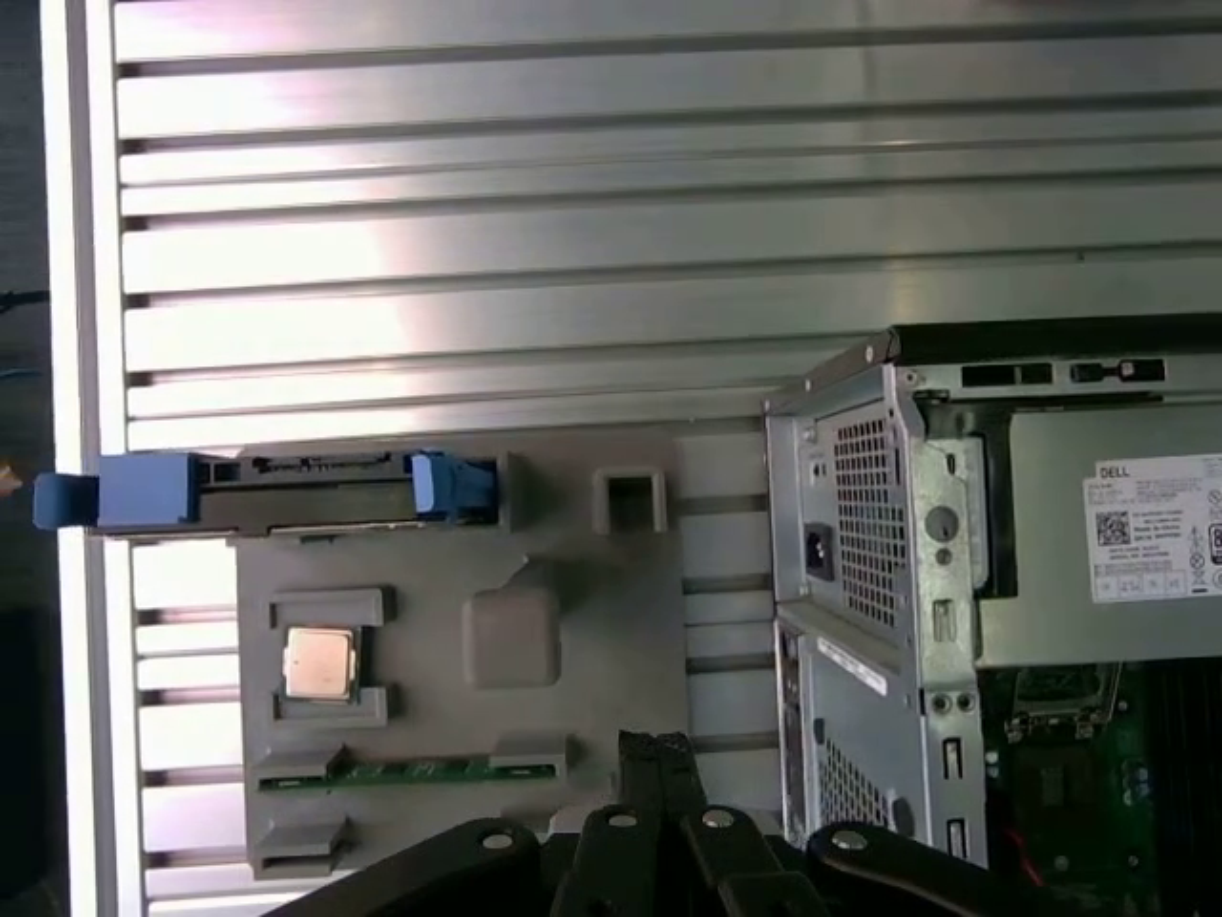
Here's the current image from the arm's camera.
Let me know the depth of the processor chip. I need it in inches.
In camera coordinates, the processor chip has a depth of 13.9 inches.
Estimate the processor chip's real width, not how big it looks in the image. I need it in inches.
The true width of the processor chip is 1.3 inches.
